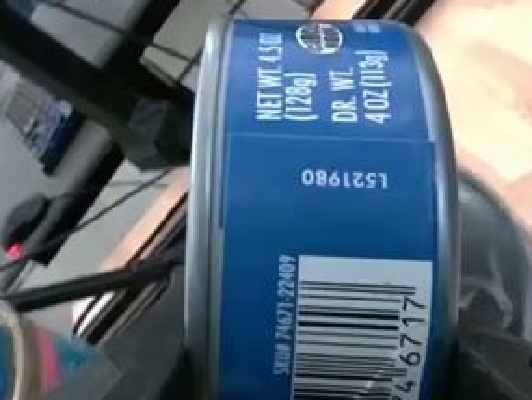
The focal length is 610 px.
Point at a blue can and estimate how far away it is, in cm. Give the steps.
Position in the image: (319, 233)
Opposite edges: (187, 253), (457, 258)
Size in the image = √((457 - 187)² + (258 - 253)²) = 270 px
True size ≈ 3.6 cm
Depth = focal length · true size / size in the image = 610 · 3.6 / 270 = 8.1 cm
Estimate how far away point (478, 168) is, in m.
0.513
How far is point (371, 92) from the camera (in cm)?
8.7
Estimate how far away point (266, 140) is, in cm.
8.2
